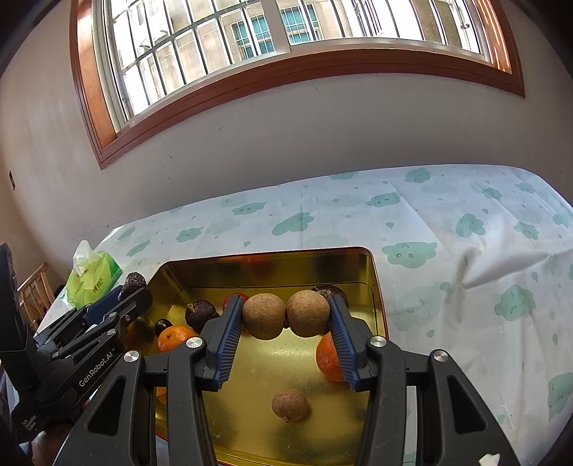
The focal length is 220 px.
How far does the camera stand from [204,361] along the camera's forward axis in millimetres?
69

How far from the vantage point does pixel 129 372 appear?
0.05 m

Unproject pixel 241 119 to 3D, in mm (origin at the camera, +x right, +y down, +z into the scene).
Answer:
(-111, -316, 491)

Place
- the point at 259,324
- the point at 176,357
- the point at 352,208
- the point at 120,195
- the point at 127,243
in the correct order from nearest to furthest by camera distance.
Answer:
1. the point at 176,357
2. the point at 259,324
3. the point at 352,208
4. the point at 127,243
5. the point at 120,195

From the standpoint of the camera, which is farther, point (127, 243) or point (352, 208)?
point (127, 243)

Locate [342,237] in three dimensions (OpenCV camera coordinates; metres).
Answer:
(0.073, -0.008, 0.279)

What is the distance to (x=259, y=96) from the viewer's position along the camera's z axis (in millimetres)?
451

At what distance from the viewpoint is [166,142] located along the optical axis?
0.54 metres

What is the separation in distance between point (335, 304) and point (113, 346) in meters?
0.13

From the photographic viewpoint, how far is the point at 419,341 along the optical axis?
14.3 cm

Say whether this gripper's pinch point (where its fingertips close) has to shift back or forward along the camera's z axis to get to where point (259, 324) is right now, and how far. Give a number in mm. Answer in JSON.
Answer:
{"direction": "back", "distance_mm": 28}

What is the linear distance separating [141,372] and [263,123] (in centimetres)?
55.6

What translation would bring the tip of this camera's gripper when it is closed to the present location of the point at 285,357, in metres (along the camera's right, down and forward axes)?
(-0.001, 0.059, 0.040)

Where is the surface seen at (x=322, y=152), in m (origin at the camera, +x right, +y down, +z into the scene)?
(0.092, -0.229, 0.516)

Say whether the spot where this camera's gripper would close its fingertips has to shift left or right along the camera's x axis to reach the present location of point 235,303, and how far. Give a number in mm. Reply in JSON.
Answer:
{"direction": "left", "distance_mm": 26}

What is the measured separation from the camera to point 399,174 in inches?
15.28

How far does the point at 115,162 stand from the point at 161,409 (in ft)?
2.69

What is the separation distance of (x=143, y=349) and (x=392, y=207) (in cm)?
38.4

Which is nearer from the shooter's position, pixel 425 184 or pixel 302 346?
pixel 302 346

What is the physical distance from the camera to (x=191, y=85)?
1.702 feet

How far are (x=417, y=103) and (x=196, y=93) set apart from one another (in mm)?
564

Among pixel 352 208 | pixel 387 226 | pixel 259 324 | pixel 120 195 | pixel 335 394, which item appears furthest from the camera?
pixel 120 195

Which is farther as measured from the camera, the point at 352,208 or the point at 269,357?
the point at 352,208

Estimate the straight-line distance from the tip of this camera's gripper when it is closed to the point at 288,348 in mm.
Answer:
71

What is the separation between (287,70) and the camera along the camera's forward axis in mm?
396

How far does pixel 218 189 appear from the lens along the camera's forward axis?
61.7 centimetres

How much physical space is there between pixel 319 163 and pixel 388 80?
29.1cm
